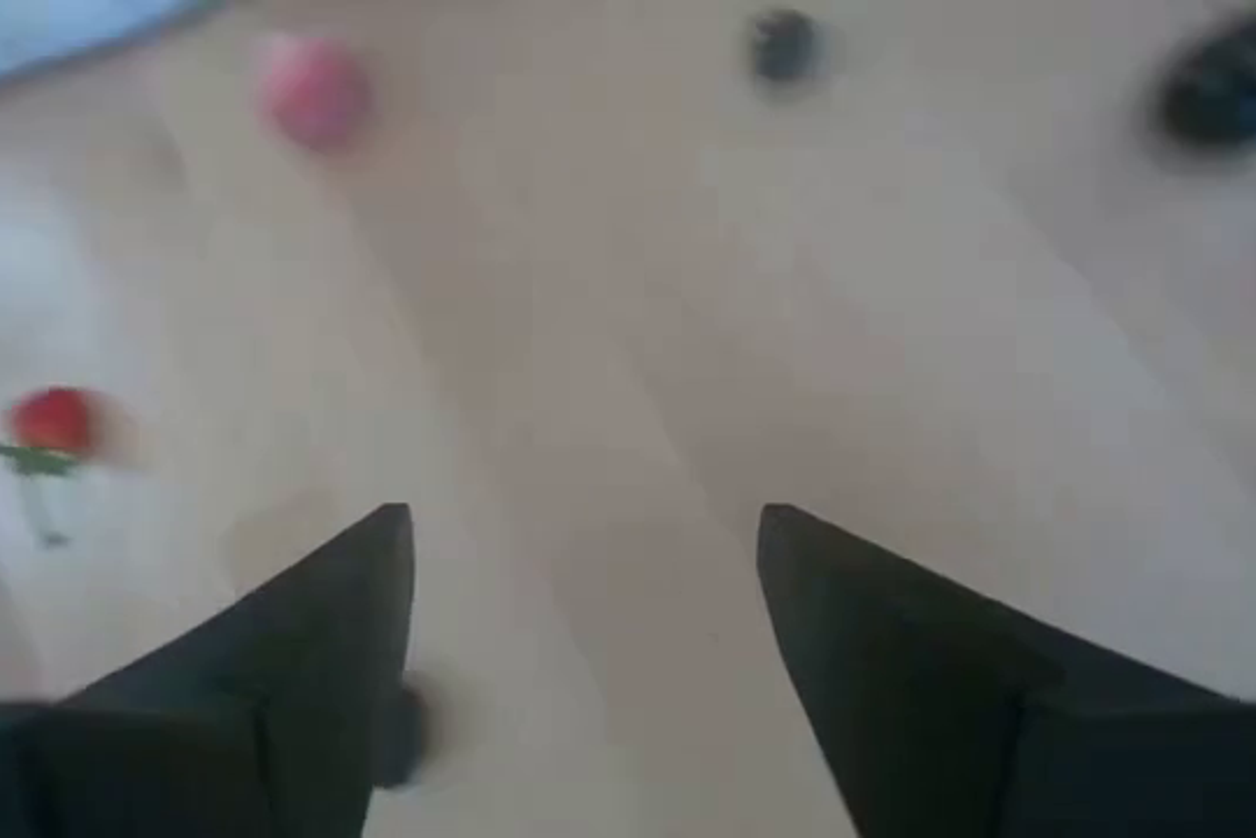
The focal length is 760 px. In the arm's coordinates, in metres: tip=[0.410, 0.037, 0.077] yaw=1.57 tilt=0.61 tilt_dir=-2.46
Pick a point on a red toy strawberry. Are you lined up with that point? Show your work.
Red toy strawberry: pixel (54, 417)
Going straight down, the gripper lands at: (716, 528)
Gap right in the image ≈ -0.223 m
Gap up in the image ≈ 0.033 m
Image right, in the arm's axes = (cos(yaw), sin(yaw)) = (cos(1.57), sin(1.57)) = (0.001, 1.000)
Image up, in the arm's axes = (-sin(yaw), cos(yaw)) = (-1.000, 0.001)
Move = gap right × image right + gap up × image up = -0.223 × (0.001, 1.000) + 0.033 × (-1.000, 0.001) = (-0.033, -0.223) m
Goal = tip + move = (0.410, 0.037) + (-0.033, -0.223) = (0.377, -0.186) m
Length of the move = √((-0.033)² + (-0.223)²) = 0.225 m
Lined up (within 0.02 m)? 0.225 ≥ 0.02, so no
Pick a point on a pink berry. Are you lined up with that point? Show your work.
Pink berry: pixel (312, 82)
Going straight down, the gripper lands at: (716, 528)
Gap right in the image ≈ -0.111 m
Gap up in the image ≈ 0.129 m
Image right, in the arm's axes = (cos(yaw), sin(yaw)) = (cos(1.57), sin(1.57)) = (0.001, 1.000)
Image up, in the arm's axes = (-sin(yaw), cos(yaw)) = (-1.000, 0.001)
Move = gap right × image right + gap up × image up = -0.111 × (0.001, 1.000) + 0.129 × (-1.000, 0.001) = (-0.129, -0.111) m
Goal = tip + move = (0.410, 0.037) + (-0.129, -0.111) = (0.281, -0.074) m
Length of the move = √((-0.129)² + (-0.111)²) = 0.170 m
Lined up (within 0.02 m)? 0.170 ≥ 0.02, so no
